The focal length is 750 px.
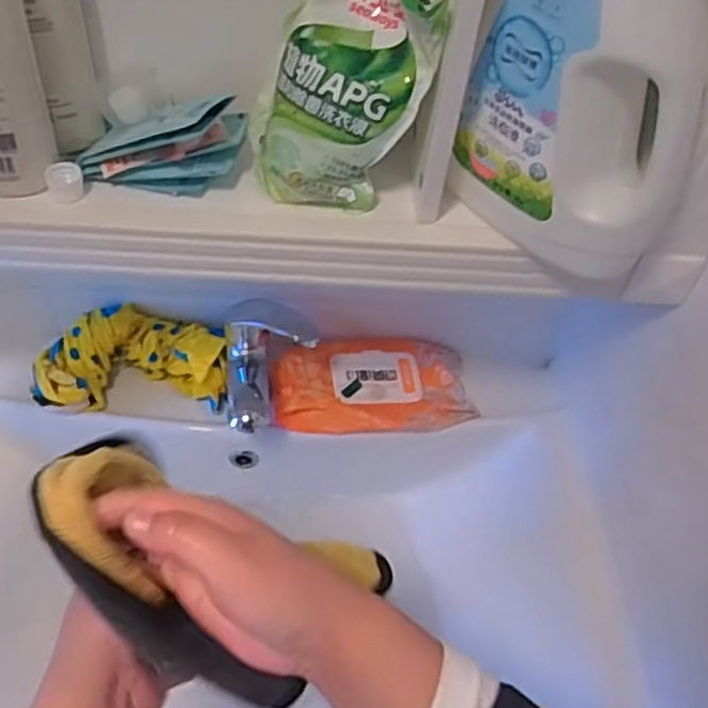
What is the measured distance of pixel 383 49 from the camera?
1.633 feet

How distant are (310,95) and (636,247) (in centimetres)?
25.9

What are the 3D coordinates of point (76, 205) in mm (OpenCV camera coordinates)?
(-217, -116, 574)

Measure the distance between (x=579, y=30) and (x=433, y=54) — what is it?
0.092m

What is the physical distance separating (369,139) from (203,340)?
1.139 feet

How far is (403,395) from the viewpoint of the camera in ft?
2.736

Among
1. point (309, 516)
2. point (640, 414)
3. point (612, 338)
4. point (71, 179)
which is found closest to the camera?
point (71, 179)

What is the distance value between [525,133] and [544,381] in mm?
484

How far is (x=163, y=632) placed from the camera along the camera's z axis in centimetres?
42.4

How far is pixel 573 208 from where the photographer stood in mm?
503

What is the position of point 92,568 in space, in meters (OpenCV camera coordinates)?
(-0.133, 0.109, 0.388)

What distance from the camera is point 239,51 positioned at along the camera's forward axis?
0.611 metres

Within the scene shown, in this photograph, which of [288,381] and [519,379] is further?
[519,379]

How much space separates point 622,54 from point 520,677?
654mm

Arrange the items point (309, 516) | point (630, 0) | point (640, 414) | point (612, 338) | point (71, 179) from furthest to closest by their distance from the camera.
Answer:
point (309, 516), point (612, 338), point (640, 414), point (71, 179), point (630, 0)

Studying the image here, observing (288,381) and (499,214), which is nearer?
(499,214)

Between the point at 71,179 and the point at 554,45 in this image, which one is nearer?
the point at 554,45

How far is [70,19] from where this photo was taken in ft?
1.700

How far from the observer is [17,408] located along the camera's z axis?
779mm

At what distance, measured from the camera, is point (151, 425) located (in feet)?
2.705

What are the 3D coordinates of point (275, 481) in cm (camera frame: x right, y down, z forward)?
(-9.2, 14.8, 89.0)

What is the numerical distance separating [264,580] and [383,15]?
0.366 metres

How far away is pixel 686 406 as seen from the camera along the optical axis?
64.6 centimetres
